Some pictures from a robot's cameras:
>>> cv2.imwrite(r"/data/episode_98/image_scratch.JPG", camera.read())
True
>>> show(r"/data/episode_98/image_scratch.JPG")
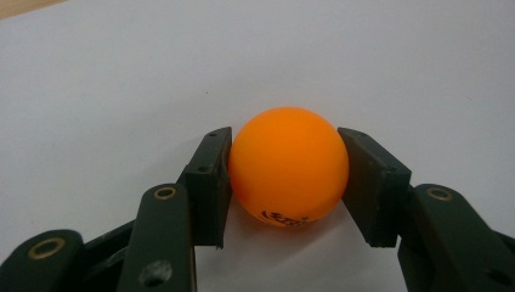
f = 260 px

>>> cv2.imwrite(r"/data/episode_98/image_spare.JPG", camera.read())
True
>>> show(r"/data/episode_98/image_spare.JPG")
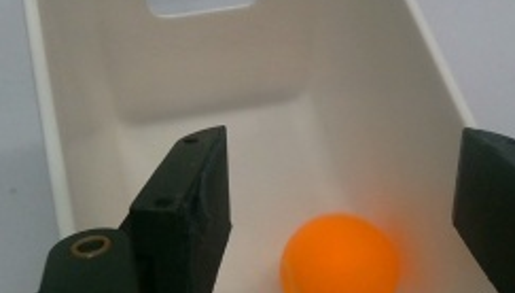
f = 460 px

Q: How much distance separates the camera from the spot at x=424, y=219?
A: approximately 0.144 m
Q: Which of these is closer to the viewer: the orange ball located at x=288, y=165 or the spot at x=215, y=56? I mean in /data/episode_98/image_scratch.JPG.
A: the orange ball located at x=288, y=165
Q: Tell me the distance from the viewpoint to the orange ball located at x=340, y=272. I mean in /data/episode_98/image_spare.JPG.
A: approximately 0.159 m
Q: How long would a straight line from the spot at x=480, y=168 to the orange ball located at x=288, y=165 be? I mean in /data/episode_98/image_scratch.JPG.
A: approximately 0.101 m
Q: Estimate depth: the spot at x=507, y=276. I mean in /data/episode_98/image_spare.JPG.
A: approximately 0.079 m
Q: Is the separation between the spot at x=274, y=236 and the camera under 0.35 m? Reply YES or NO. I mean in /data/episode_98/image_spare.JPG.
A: YES
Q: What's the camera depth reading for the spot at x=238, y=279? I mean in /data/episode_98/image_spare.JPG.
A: approximately 0.189 m
